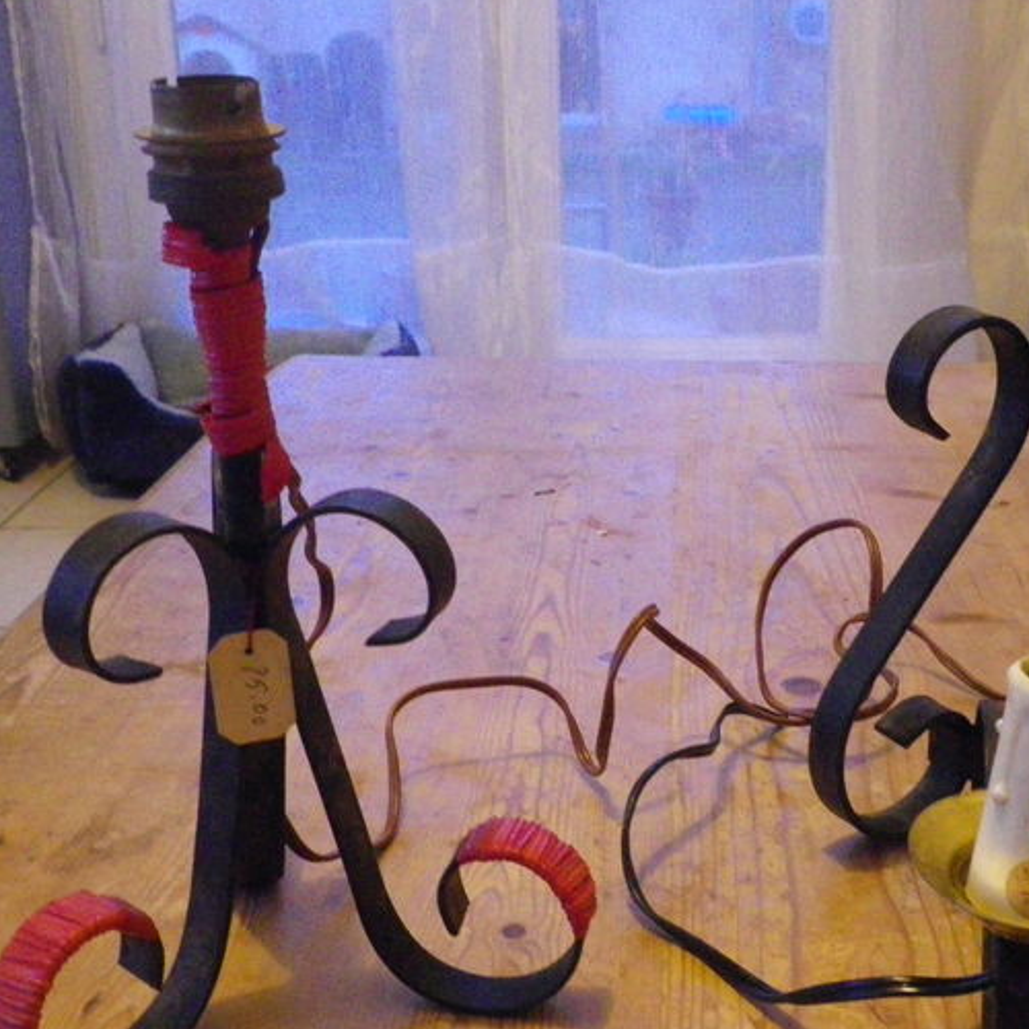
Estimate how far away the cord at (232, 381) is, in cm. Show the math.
Edge pixels: (197, 232), (265, 501)
True span ≈ 6.9 cm
Span in pixels = √((265 − 197)² + (501 − 232)²) = 277 px
Focal length ≈ 1660 px
Distance from the camera = focal length × true span ÷ span in pixels = 1660 × 6.9 ÷ 277 = 41.4 cm
